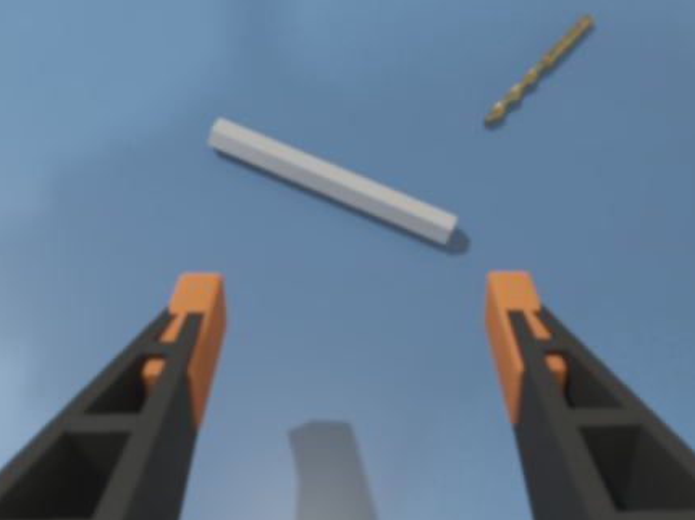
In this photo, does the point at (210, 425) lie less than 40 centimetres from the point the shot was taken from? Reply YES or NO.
YES
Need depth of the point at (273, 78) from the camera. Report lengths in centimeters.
Approx. 21.2 centimetres
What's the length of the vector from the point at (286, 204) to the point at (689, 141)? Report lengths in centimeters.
Approx. 12.1 centimetres
